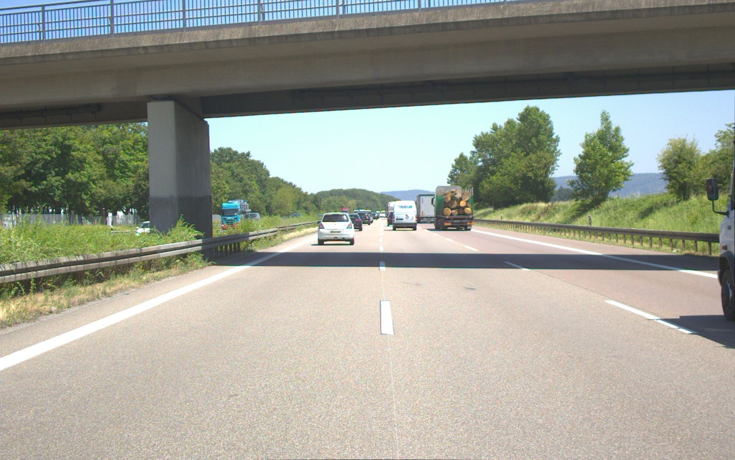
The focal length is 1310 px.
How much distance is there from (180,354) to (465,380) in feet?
11.9

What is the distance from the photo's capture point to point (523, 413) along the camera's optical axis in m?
10.1

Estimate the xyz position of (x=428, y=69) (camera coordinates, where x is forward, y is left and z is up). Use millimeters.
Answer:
(38034, -1842, 4486)

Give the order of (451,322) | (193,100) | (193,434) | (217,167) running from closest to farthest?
(193,434) < (451,322) < (193,100) < (217,167)

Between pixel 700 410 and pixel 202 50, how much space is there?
2962cm

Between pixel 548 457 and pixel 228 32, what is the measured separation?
3070cm

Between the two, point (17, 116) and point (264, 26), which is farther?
point (17, 116)

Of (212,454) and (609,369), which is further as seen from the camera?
(609,369)

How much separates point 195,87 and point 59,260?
18.7m

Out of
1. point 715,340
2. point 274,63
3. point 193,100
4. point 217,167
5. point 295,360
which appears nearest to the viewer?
point 295,360

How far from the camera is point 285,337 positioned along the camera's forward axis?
15.9m

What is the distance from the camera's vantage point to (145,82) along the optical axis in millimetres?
41302

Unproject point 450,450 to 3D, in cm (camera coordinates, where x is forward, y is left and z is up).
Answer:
(837, -54, -143)

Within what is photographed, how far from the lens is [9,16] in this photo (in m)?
40.6

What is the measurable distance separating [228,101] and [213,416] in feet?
125

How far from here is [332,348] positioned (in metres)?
14.8

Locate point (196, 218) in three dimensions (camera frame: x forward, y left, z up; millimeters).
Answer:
(42046, 5390, 223)

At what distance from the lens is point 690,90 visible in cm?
4209

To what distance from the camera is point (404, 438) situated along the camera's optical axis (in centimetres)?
883

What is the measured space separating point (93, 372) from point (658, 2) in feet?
79.1

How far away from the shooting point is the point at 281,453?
27.3 ft

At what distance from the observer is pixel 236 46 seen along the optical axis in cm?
3760

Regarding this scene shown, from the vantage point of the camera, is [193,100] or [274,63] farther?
[193,100]
